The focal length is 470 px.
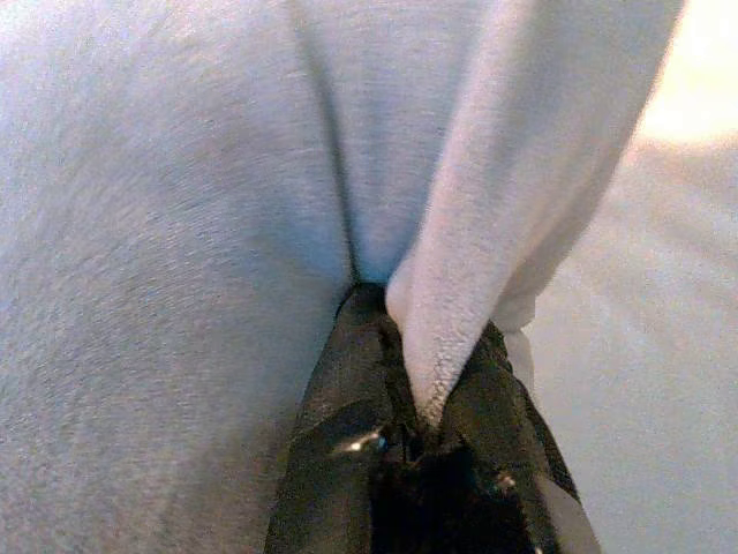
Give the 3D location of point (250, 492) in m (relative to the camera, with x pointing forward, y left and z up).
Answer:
(0.068, 0.017, -0.032)

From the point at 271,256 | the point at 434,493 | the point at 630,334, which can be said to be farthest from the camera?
the point at 630,334

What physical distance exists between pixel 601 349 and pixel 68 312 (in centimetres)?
24.2

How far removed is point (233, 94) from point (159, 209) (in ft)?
0.073

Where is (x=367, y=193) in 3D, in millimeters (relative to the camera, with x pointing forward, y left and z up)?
(81, 0, 14)

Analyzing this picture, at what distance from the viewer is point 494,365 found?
0.063m

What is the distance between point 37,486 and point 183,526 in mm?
19

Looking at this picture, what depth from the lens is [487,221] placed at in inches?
2.51

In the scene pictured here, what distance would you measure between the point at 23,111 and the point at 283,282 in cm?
5.0

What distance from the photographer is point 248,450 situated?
70 millimetres

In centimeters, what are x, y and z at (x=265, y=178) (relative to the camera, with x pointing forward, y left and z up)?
(7.8, 1.7, 1.6)

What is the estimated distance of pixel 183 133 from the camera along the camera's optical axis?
0.075m

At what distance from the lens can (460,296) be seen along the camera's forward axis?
6.3 cm

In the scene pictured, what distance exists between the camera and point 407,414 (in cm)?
6.0

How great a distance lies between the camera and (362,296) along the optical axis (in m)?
0.083

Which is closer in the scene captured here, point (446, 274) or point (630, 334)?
point (446, 274)

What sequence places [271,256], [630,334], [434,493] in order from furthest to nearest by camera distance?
[630,334]
[271,256]
[434,493]

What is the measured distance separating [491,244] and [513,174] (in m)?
0.011

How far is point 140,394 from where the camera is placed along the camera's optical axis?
2.63 inches

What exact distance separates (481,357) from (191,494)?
4.5cm

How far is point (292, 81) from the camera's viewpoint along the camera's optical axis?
7.7cm

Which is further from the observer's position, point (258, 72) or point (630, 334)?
point (630, 334)
